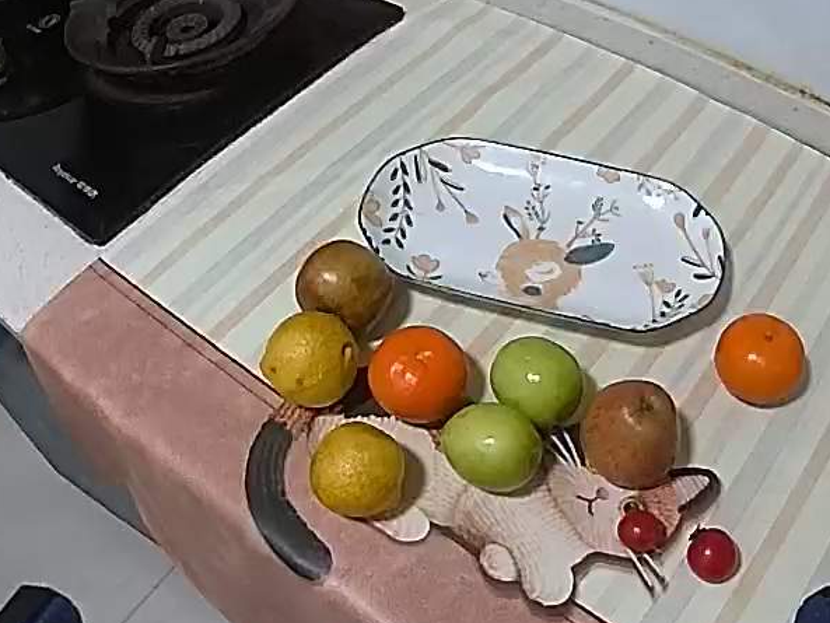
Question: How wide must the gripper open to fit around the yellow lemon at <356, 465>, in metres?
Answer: It measures about 0.058 m.

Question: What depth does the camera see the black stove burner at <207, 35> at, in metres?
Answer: It's 0.811 m away.

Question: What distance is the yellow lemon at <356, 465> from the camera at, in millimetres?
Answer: I'd say 507 mm.

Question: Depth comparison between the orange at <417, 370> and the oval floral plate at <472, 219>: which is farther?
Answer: The farther one is the oval floral plate.

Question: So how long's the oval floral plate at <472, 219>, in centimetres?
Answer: 28.3 cm, roughly.

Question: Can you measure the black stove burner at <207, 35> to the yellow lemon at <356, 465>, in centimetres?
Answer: ~52.1 cm

